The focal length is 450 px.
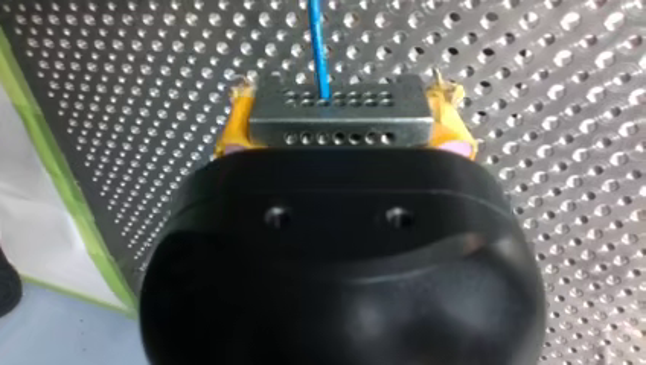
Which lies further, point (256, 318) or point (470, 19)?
point (470, 19)

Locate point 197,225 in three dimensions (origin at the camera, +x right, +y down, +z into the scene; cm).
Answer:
(-2.1, 0.7, 7.7)

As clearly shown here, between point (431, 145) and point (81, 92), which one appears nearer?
point (431, 145)

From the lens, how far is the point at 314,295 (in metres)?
0.066

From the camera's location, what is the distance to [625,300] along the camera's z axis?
33.0 cm

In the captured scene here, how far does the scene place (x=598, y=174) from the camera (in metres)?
0.281

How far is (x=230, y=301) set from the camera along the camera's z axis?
69 millimetres

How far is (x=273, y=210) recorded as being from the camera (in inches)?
3.09

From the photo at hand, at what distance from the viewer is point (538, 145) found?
0.932 ft

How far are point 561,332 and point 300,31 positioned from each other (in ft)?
1.026

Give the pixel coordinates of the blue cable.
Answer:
[319, 46]

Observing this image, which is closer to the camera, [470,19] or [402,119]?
[402,119]

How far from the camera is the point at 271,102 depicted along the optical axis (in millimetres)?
124

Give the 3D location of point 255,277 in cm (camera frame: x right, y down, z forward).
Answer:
(-1.0, 1.4, 6.9)

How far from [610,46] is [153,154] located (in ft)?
1.218

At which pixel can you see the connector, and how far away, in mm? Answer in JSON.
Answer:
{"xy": [335, 120], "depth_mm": 116}

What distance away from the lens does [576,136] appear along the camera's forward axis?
27.1 centimetres

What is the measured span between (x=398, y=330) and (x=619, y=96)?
0.811 ft

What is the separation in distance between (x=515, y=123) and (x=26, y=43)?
415 mm
